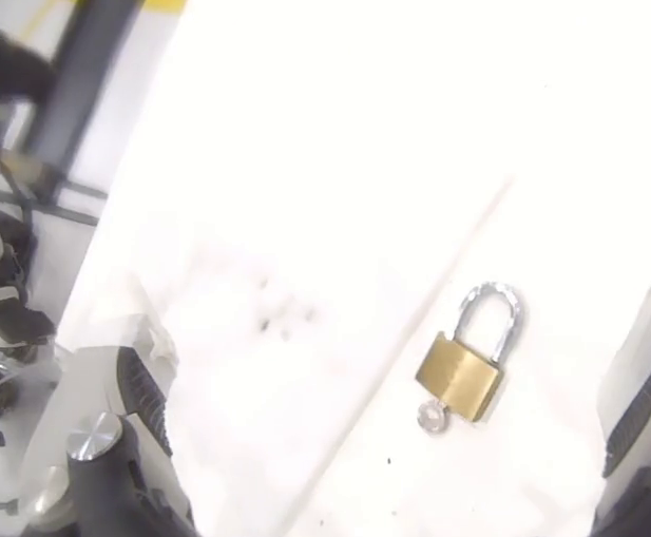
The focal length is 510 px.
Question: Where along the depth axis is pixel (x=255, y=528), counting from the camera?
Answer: That's 371 mm.

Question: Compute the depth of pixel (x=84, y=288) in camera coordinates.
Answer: Its depth is about 602 mm.

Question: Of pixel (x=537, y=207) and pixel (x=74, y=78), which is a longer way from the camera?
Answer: I'd go with pixel (x=74, y=78).

